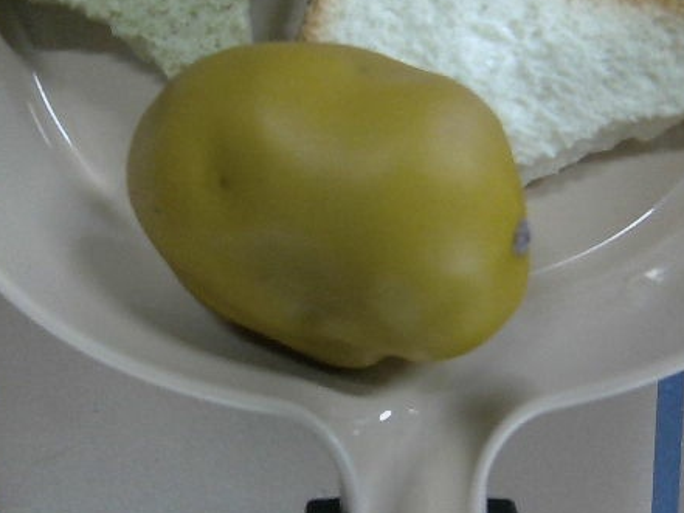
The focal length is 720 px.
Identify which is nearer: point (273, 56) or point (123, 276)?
point (273, 56)

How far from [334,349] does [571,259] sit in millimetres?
74

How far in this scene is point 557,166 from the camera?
183mm

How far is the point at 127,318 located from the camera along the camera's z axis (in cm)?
15.4

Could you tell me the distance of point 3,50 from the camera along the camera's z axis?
179 millimetres

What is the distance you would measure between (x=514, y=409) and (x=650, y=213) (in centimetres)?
7.7

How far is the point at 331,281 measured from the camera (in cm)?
13.7

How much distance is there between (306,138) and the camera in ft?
0.440

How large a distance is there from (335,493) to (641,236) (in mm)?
134

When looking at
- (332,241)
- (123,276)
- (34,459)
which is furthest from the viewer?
(34,459)

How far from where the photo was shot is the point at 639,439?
25.1 centimetres

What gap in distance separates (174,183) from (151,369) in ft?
0.121

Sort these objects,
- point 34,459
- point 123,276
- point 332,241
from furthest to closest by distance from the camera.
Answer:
point 34,459 → point 123,276 → point 332,241

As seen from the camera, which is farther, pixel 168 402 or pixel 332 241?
pixel 168 402

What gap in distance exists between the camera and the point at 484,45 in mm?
190

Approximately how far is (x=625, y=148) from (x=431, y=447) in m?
0.096

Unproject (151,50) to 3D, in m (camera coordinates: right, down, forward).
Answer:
(-0.046, -0.050, 0.177)

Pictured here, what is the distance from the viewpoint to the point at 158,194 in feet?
0.487

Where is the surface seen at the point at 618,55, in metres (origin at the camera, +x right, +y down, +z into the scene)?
(0.070, -0.051, 0.183)

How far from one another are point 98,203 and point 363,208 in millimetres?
85

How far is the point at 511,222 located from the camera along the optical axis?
0.461ft

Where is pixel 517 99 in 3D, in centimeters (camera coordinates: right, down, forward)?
(4.6, -4.1, 19.0)
